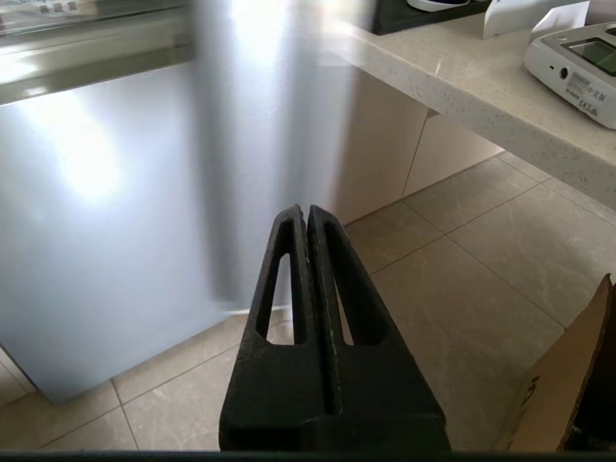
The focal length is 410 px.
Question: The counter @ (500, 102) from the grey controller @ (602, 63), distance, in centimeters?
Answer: Approximately 10.4 cm

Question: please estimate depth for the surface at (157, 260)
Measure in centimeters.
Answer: Approximately 89.1 cm

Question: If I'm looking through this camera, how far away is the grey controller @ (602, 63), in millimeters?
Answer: Approximately 475 mm

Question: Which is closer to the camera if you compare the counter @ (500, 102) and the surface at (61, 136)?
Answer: The counter @ (500, 102)

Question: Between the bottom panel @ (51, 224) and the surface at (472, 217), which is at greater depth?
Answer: The surface at (472, 217)

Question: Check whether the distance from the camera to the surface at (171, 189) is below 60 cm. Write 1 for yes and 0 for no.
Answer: 0

